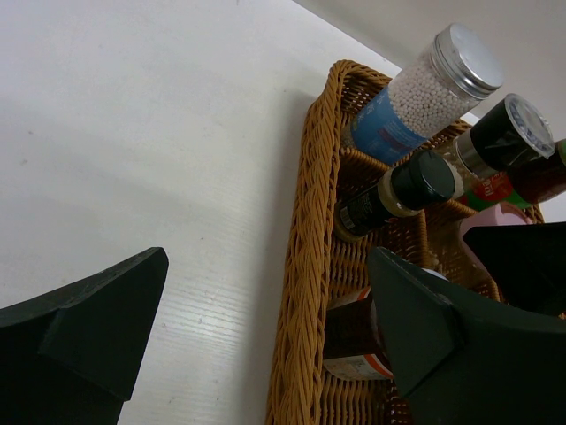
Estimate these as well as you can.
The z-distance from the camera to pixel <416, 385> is 9.9 cm.
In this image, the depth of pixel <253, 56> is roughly 37.8 cm.
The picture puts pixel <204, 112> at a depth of 31.7 cm.
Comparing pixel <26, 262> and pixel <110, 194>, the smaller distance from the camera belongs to pixel <26, 262>.
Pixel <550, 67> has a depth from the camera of 51.2 cm.
